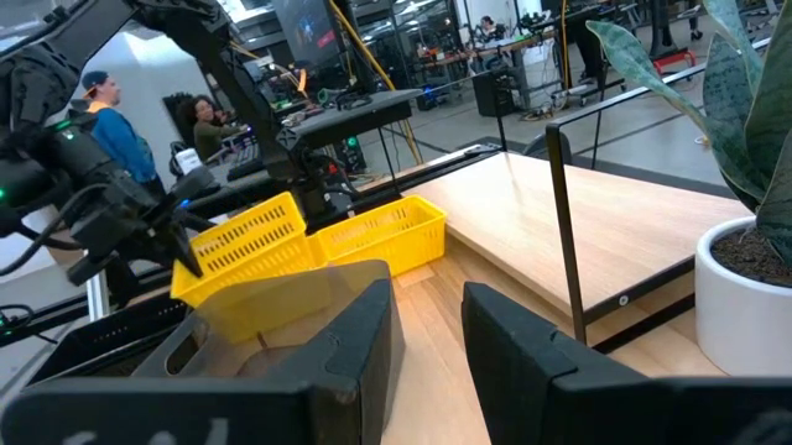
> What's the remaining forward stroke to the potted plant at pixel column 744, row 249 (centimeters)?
12.1 cm.
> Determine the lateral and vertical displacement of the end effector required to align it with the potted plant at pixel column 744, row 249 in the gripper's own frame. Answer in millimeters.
Right 198 mm, then down 41 mm.
